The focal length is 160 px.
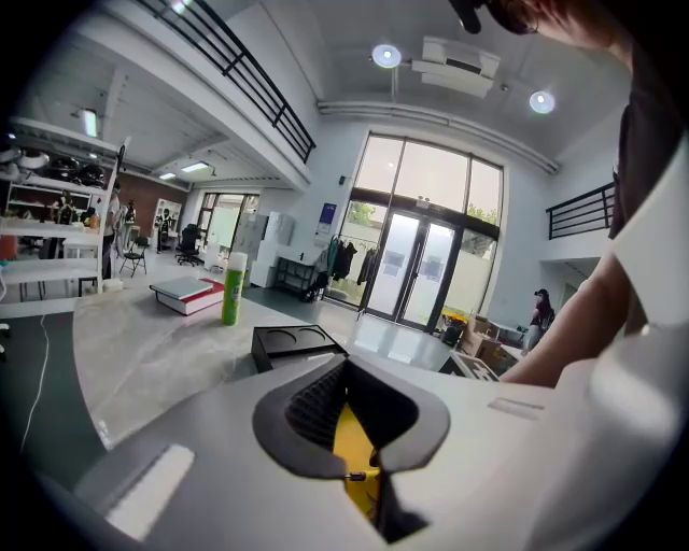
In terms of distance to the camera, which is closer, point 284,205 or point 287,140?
point 287,140

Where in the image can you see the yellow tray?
(352, 446)

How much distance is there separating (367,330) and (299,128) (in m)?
4.322

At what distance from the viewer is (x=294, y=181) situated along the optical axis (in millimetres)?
3019

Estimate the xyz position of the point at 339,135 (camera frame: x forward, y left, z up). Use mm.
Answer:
(3225, 78, 3429)

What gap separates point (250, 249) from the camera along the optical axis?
10.754ft

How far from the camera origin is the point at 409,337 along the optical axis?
280.9cm

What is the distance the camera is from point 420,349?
2.396 meters

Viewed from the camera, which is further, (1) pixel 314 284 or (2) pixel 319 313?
(1) pixel 314 284

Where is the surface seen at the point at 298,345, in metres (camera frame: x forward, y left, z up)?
(0.364, 0.106, -0.170)

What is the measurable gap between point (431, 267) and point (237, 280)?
11.594ft

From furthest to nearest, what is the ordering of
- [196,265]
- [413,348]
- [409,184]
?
[196,265]
[409,184]
[413,348]

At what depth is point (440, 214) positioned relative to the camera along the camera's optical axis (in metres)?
3.052

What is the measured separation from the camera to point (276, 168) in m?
2.484

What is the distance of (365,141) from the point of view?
322.1 centimetres

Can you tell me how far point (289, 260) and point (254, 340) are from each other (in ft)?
10.599

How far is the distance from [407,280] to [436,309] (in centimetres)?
89.6

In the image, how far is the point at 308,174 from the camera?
3.252 m
